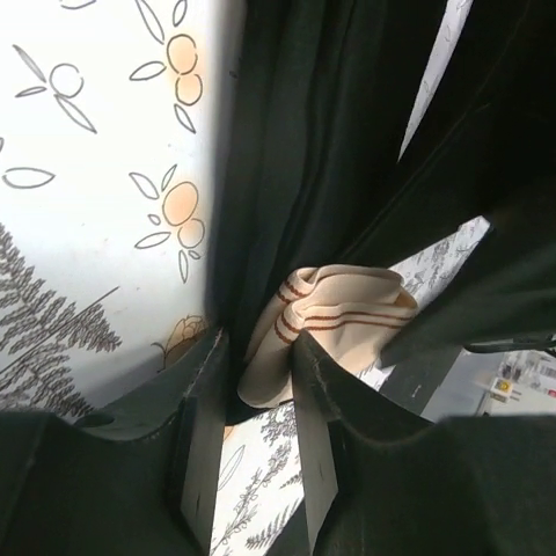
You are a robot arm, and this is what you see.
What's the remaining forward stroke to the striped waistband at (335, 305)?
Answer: 0.6 inches
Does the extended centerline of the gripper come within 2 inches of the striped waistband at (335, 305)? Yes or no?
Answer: yes
